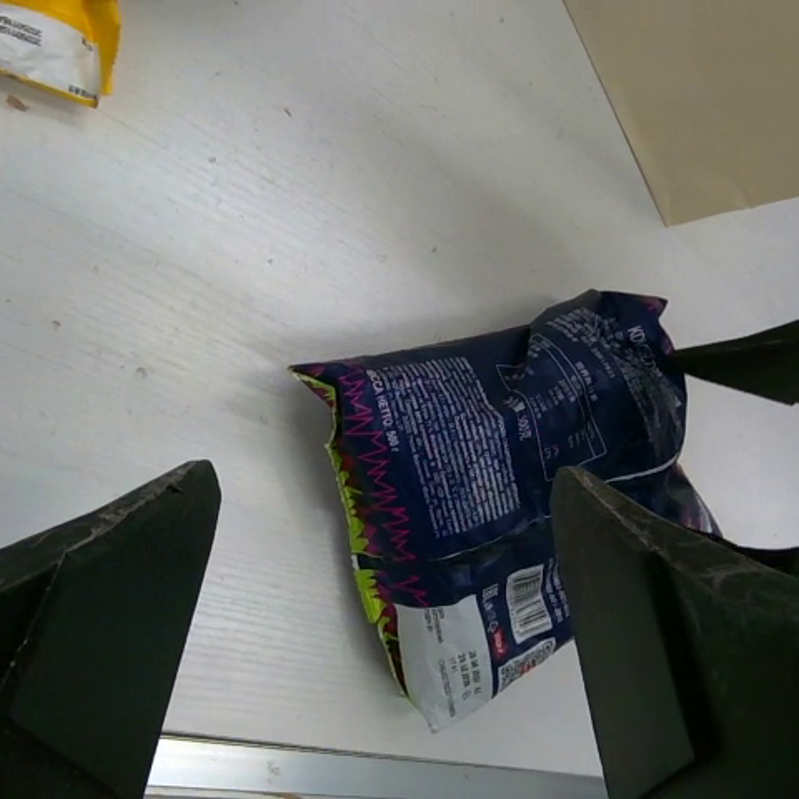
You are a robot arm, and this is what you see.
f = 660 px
From the jaws, how far left or right is the yellow packet located at <57, 45>, in centimetres? A rough figure will do.
Answer:
left: 12 cm
Is the gripper going to be short of the yellow packet located at <57, 45> even after moving 10 cm in the direction it points? Reply YES or NO.
Answer:
YES
